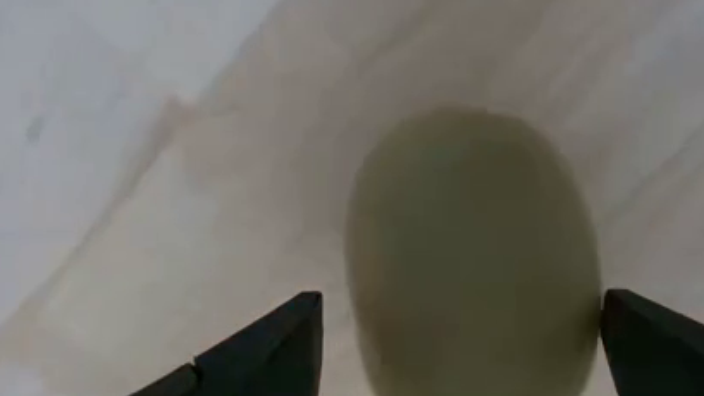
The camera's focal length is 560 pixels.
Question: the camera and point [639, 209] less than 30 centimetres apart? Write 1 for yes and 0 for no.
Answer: 1

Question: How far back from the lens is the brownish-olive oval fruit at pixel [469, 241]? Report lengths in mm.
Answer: Approximately 103 millimetres

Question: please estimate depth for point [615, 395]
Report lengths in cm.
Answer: Approximately 15.1 centimetres

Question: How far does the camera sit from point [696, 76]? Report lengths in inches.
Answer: Approximately 4.8 inches

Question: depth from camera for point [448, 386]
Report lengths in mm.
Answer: Approximately 101 millimetres

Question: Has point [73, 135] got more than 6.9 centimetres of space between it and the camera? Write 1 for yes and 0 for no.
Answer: 1

